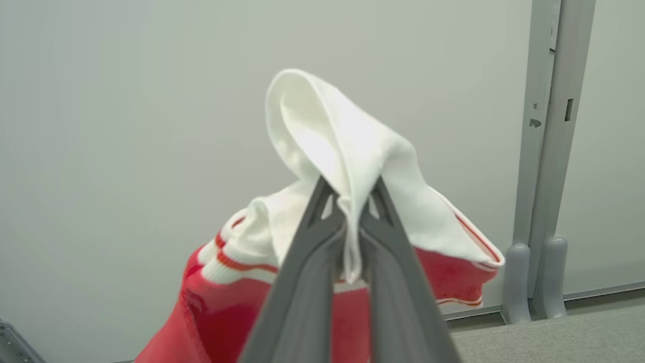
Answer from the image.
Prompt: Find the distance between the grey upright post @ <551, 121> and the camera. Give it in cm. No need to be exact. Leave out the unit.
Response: 49

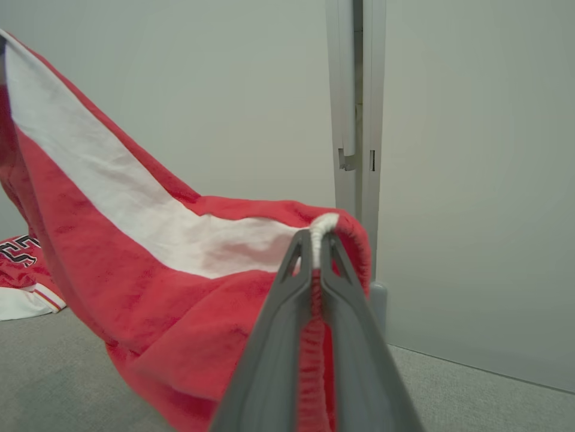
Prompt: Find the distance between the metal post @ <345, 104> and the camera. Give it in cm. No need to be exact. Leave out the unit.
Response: 46

